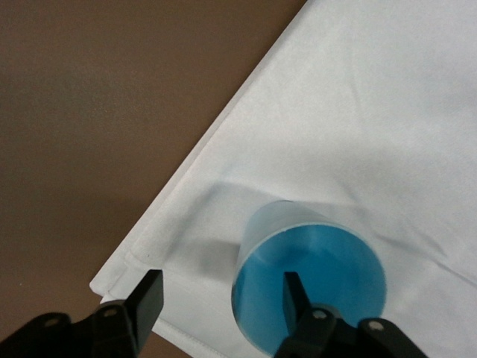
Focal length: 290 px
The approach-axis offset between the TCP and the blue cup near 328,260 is 1.3 inches.
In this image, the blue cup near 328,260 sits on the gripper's right.
